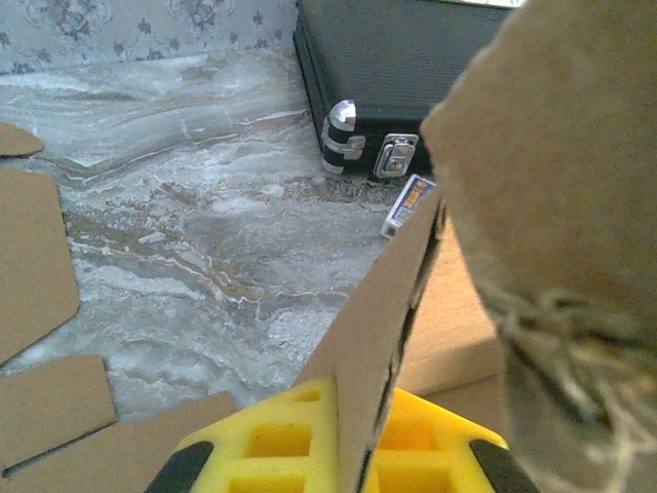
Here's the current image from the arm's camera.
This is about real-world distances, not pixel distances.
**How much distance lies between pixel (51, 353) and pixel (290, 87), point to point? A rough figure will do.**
Approx. 30 centimeters.

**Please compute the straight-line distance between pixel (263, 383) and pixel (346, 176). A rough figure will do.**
Approx. 18 centimeters.

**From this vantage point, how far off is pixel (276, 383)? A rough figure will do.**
Approx. 23 centimeters.

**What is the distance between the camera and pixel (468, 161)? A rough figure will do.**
Approx. 6 centimeters.

